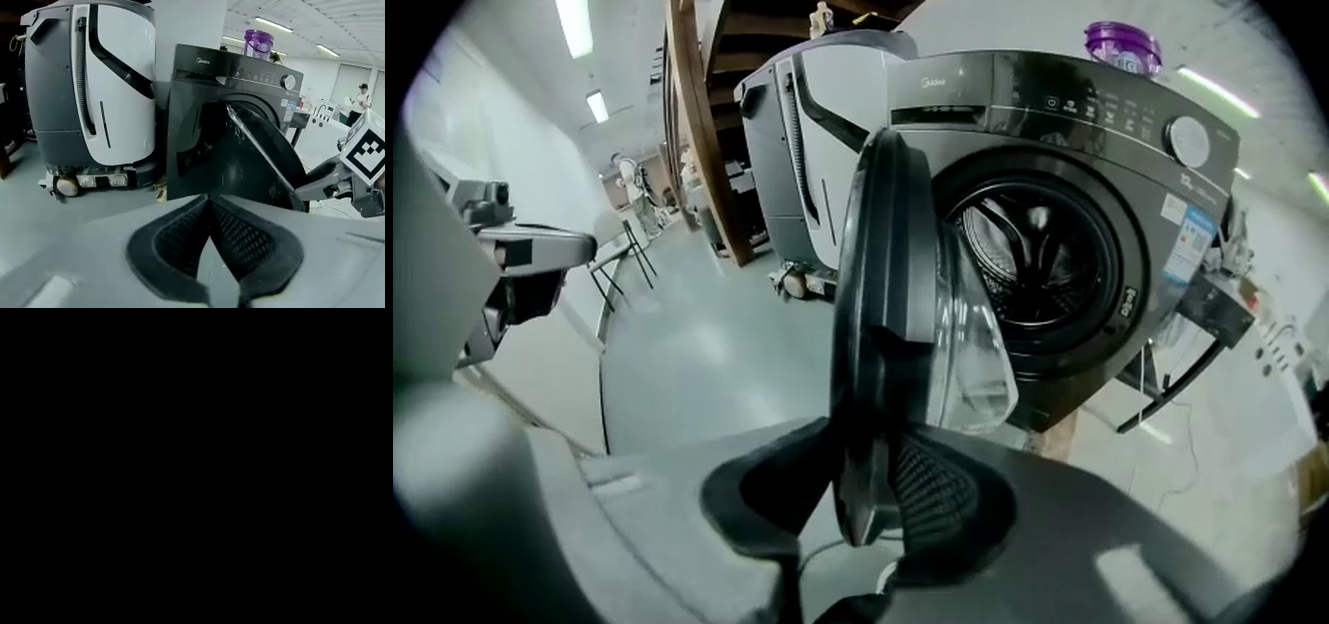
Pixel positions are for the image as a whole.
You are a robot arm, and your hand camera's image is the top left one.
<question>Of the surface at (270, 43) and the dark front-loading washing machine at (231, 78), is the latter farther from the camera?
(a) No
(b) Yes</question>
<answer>a</answer>
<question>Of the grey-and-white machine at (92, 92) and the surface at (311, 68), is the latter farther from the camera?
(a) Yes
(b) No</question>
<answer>a</answer>
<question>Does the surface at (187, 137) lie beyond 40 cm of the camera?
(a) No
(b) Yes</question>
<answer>b</answer>
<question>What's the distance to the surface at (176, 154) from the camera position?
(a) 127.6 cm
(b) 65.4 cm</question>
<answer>b</answer>
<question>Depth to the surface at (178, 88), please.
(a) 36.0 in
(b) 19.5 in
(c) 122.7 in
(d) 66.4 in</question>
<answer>b</answer>
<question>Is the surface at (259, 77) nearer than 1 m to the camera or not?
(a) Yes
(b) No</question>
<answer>a</answer>
